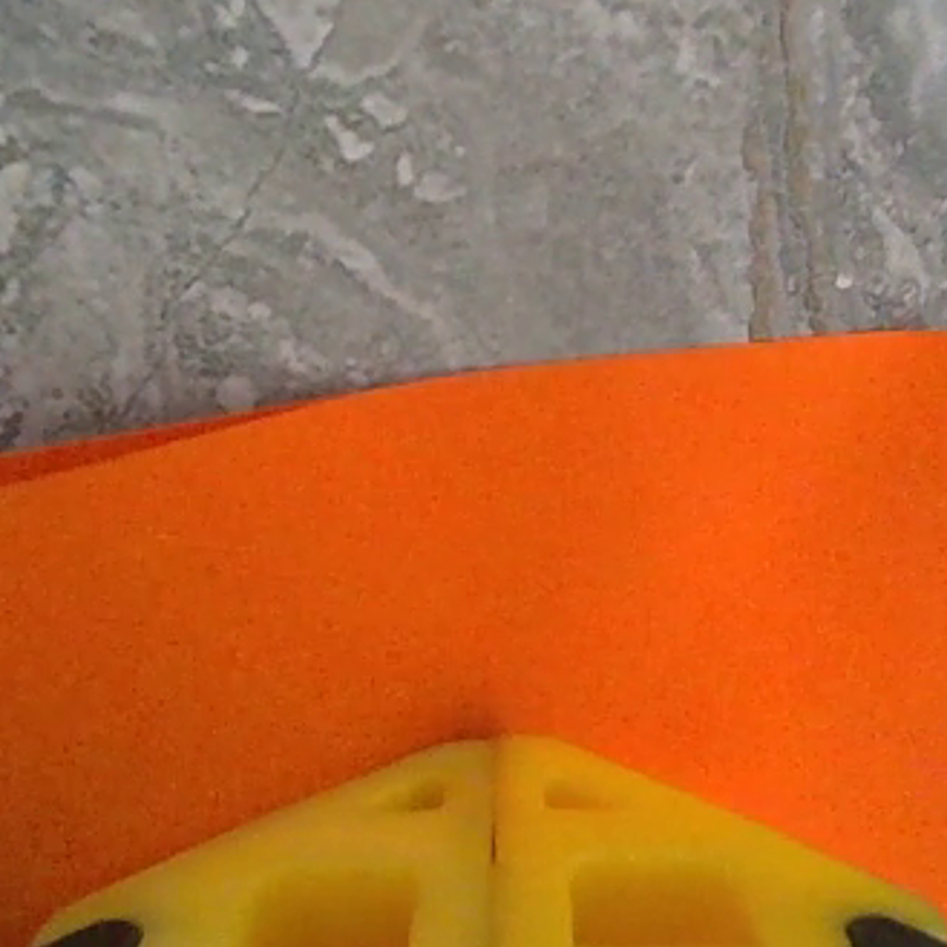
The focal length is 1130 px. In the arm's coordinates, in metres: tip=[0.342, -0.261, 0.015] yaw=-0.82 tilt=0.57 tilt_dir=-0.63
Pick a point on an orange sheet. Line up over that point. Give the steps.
Orange sheet: at (398, 554)
Going straight down, the gripper lands at: (479, 797)
Gap right in the image ≈ -0.009 m
Gap up in the image ≈ 0.027 m
Image right, in the arm's axes = (cos(yaw), sin(yaw)) = (cos(-0.82), sin(-0.82)) = (0.682, -0.731)
Image up, in the arm's axes = (-sin(yaw), cos(yaw)) = (0.731, 0.682)
Move = gap right · image right + gap up · image up = -0.009 · (0.682, -0.731) + 0.027 · (0.731, 0.682) = (0.014, 0.025) m
New position = tip + move = (0.342, -0.261) + (0.014, 0.025) = (0.356, -0.236) m
Length of the move = √(0.014² + 0.025²) = 0.029 m
Lined up to begin with (within 0.02 m)? 0.029 ≥ 0.02, so no
